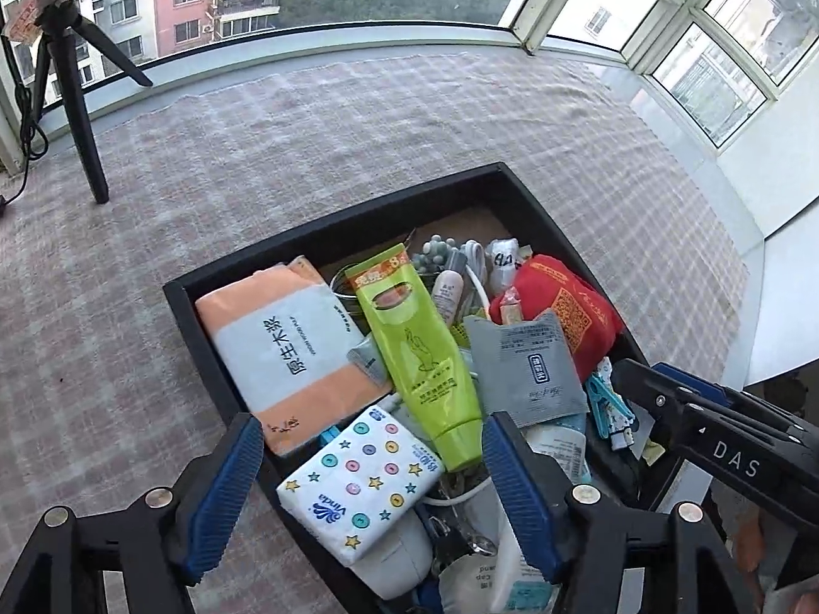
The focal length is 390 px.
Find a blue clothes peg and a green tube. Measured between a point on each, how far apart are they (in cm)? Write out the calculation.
Blue clothes peg: at (611, 408), depth ≈ 26.0 cm
Green tube: at (419, 353), depth ≈ 22.7 cm
Gap in the image plane ≈ 16.9 cm
Depth gap = 26.0 − 22.7 = 3.3 cm
Total distance = √(gap in the image plane² + depth gap²) = √(16.9² + 3.3²) = 17.2 cm
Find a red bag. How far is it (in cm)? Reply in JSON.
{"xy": [564, 309], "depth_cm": 25.2}
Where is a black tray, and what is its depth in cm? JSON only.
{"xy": [318, 230], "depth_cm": 26.6}
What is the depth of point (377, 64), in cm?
44.6
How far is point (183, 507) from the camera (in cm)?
6.9
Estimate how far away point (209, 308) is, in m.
0.222
